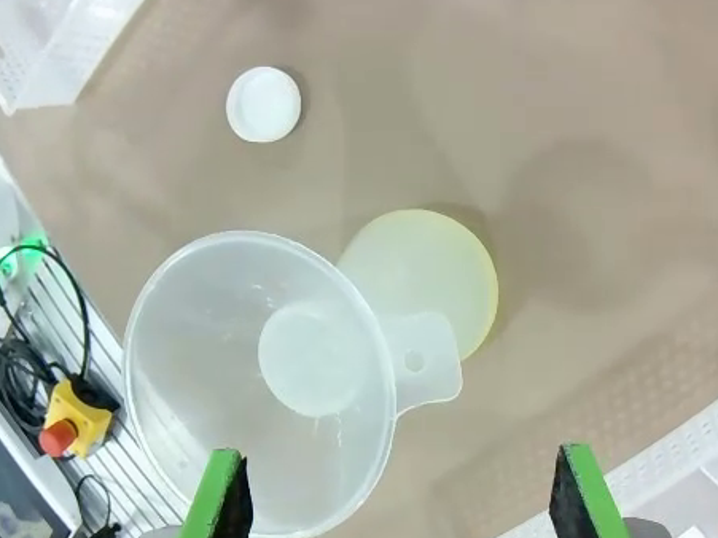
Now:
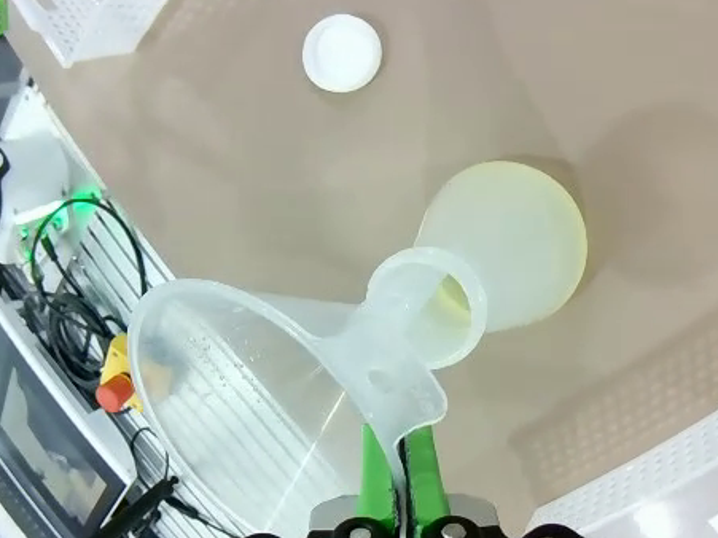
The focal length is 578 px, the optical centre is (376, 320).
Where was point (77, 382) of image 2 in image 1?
[24, 428]
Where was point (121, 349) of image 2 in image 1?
[64, 395]
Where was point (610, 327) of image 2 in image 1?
[526, 371]
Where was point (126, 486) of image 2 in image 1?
[71, 532]
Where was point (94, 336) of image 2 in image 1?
[40, 382]
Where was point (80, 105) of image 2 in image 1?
[25, 153]
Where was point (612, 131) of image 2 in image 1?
[523, 176]
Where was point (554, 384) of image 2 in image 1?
[473, 429]
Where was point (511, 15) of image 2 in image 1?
[425, 64]
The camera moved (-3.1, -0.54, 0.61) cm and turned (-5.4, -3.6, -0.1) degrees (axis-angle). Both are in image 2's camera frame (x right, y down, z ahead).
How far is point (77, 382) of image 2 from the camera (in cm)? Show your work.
Match in image 1: (24, 428)
Lens distortion: too large to triangulate
Estimated depth ≈ 79.8 cm
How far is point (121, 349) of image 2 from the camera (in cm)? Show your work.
Match in image 1: (64, 395)
Lens distortion: too large to triangulate
Estimated depth ≈ 66.4 cm
